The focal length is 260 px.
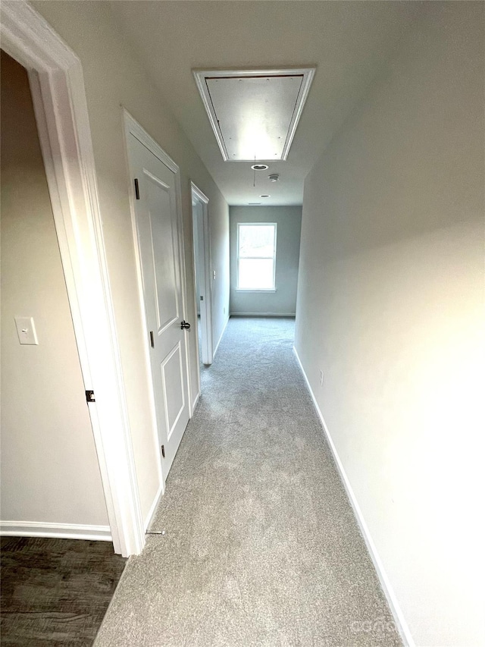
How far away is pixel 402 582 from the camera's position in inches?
42.0

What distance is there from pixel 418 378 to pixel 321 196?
2044 millimetres

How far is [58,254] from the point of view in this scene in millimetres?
1003

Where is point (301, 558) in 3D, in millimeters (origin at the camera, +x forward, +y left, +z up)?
(1318, -301, -1203)

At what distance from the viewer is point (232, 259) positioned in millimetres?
5914

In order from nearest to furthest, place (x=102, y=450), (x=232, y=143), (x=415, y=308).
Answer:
(x=415, y=308) < (x=102, y=450) < (x=232, y=143)

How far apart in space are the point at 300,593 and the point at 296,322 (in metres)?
3.00

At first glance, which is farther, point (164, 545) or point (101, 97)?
point (164, 545)

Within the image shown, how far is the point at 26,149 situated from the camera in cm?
92

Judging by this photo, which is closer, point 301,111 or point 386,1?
point 386,1

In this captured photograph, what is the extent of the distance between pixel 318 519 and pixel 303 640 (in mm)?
532

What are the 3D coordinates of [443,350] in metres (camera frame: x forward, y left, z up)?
(0.86, -0.67, -0.09)

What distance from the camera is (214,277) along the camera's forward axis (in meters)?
3.89

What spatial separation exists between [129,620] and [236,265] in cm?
556

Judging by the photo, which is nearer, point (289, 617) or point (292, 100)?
point (289, 617)

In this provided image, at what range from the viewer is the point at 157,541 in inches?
55.2

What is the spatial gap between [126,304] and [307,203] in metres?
2.78

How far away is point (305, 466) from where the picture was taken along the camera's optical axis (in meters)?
1.90

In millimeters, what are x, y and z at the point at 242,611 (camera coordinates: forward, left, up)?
(1120, -2, -1253)

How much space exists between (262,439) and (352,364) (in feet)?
3.41

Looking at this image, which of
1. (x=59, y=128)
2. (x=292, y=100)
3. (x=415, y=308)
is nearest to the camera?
(x=59, y=128)

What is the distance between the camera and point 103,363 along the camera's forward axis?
3.51 ft

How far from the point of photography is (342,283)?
1.84m
